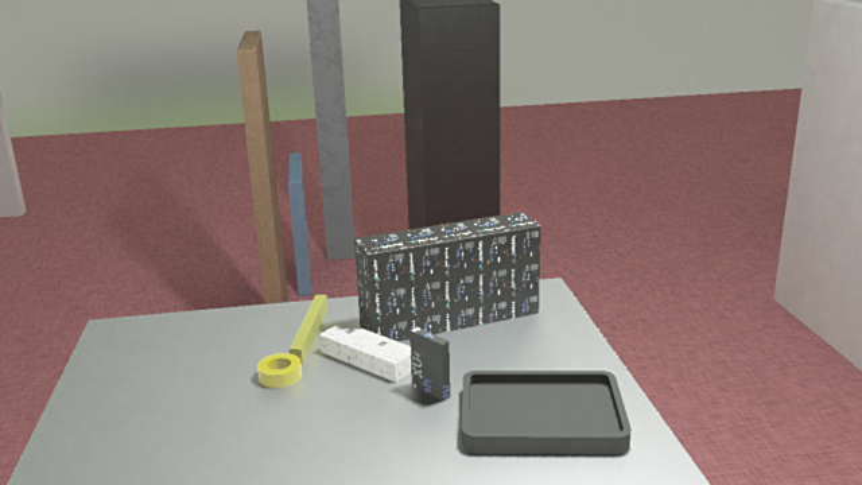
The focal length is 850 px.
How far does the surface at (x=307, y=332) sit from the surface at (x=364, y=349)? 10.3 cm.
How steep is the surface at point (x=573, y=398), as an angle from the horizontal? 0 deg.
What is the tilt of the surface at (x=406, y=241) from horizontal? 2 deg.
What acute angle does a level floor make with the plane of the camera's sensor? 68 deg.
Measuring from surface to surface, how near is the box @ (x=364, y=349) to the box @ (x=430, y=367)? 2.1 cm.
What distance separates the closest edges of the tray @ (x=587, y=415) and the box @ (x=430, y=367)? 1.6 cm.
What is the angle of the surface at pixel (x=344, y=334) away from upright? 89 deg.
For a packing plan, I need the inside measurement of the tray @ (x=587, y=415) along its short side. 12.7 cm.
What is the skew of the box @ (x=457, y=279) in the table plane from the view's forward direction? 70 deg.
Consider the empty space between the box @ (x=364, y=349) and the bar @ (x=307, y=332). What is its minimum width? 1.7 cm.
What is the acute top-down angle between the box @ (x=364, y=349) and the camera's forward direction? 51 deg.
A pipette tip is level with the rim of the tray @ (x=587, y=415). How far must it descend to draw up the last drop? 1.4 cm.
